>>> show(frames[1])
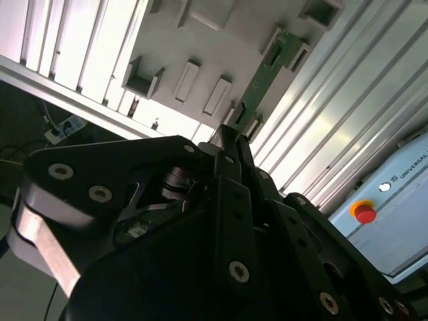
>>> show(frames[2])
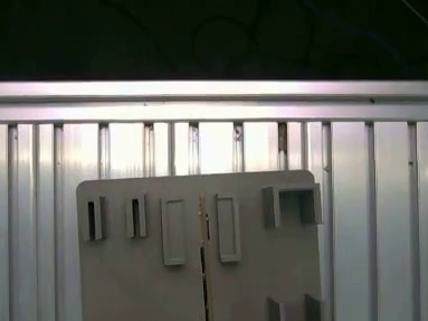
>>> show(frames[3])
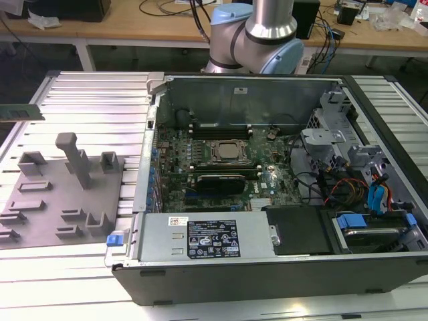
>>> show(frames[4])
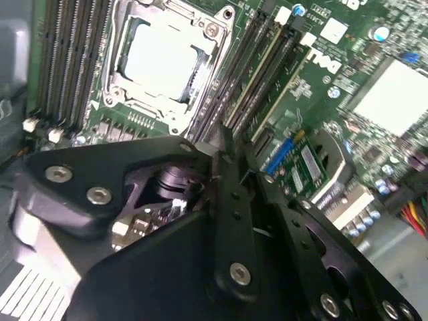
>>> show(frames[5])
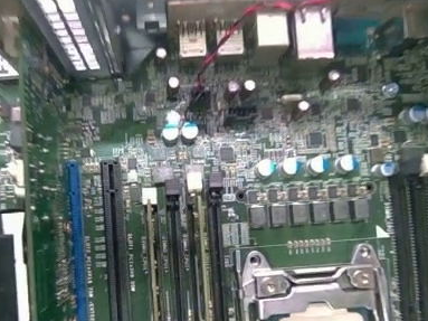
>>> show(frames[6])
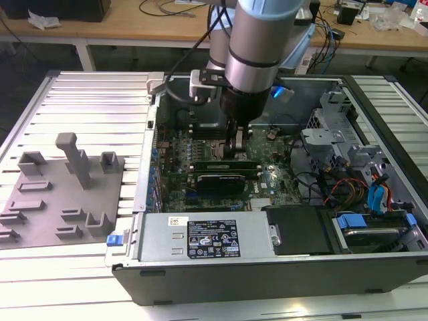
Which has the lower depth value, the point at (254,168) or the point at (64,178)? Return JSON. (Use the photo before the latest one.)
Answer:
{"result": "point at (64,178)"}
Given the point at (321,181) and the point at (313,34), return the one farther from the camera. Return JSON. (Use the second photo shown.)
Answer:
{"result": "point at (313,34)"}
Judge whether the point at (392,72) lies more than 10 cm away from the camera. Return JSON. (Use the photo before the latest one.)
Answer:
{"result": true}
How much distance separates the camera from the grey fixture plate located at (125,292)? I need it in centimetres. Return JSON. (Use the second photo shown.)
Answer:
{"result_cm": 37}
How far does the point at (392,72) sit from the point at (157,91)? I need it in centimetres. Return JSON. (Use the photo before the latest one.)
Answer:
{"result_cm": 12}
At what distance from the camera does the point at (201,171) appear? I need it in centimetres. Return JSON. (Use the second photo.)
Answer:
{"result_cm": 39}
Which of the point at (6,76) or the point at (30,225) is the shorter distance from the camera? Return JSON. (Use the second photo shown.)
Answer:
{"result": "point at (30,225)"}
